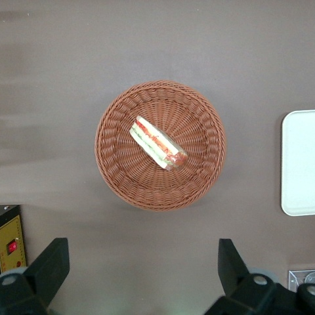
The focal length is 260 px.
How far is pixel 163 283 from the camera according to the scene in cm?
67.8

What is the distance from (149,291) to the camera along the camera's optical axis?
0.682m

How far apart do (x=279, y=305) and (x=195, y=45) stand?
58.9 centimetres

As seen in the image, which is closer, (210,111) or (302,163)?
(210,111)

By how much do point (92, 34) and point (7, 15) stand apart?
0.635 feet

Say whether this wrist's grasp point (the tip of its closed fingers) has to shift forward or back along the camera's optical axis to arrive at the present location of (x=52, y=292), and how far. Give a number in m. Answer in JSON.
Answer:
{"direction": "back", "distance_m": 0.036}

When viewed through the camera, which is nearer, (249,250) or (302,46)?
(302,46)

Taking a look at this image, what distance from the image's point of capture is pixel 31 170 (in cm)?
63.9

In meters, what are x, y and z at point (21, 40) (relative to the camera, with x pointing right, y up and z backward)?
(-0.313, 0.270, -0.595)

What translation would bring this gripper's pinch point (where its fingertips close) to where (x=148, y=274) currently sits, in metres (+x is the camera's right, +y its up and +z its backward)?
(-0.016, -0.259, -0.512)

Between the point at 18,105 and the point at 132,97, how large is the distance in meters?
0.282

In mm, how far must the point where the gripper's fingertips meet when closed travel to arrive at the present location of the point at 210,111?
437

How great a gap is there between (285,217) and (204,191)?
0.244m

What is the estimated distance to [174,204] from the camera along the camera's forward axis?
0.596 metres

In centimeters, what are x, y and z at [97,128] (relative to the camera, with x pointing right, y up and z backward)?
(-13.2, 6.5, -56.7)

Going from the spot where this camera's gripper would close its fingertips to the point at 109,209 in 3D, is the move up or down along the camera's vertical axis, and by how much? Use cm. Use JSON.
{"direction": "down", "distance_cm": 7.8}

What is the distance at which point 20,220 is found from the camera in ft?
2.114

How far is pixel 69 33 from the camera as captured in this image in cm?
59.1

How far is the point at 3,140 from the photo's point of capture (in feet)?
2.065

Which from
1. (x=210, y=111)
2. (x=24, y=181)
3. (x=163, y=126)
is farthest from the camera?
(x=24, y=181)

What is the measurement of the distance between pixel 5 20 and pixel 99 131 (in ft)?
1.100

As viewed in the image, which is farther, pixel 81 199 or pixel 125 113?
pixel 81 199

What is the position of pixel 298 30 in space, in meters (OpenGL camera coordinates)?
(0.328, 0.294, -0.581)

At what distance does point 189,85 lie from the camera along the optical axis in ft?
1.978

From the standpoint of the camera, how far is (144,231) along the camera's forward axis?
658 mm

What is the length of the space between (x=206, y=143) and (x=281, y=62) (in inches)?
10.19

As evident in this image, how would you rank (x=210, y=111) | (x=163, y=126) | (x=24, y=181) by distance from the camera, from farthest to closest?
(x=24, y=181), (x=163, y=126), (x=210, y=111)
